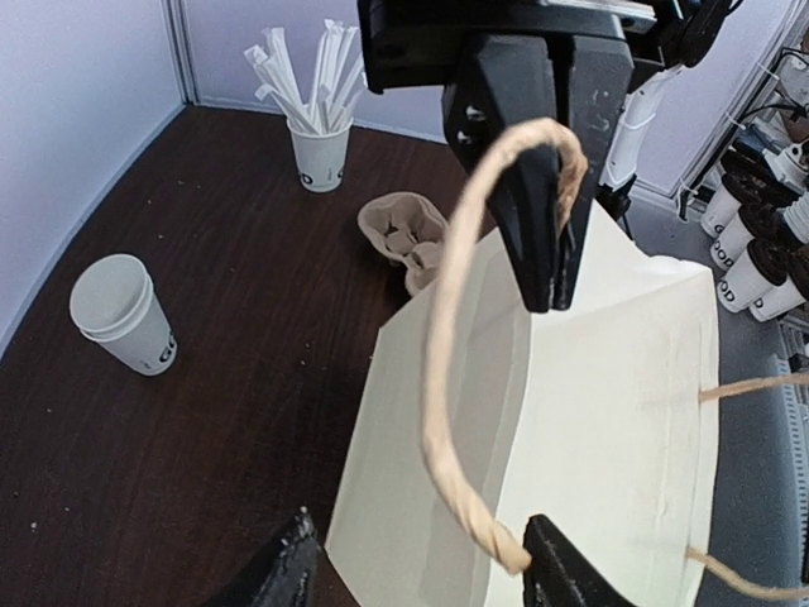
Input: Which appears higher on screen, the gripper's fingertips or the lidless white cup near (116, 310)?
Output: In the 2D image, the lidless white cup near (116, 310) appears higher than the gripper's fingertips.
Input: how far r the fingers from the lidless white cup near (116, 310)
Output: Looks like 0.388 m.
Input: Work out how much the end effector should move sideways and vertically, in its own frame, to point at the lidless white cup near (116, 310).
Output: Go 0.293 m left and 0.050 m down.
